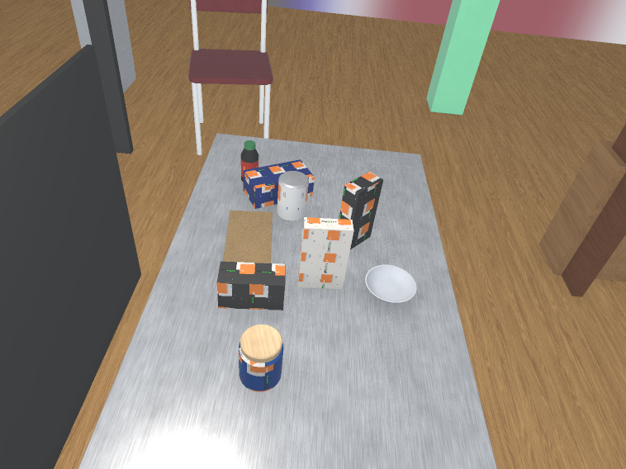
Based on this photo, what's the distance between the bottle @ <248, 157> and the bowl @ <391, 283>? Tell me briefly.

It's about 50.6 cm.

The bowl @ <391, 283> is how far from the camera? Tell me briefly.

105.7 cm, roughly.

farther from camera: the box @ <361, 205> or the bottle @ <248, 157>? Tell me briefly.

It's the bottle.

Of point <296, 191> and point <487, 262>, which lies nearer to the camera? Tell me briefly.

Point <296, 191> is nearer the lens.

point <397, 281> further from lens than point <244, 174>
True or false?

false

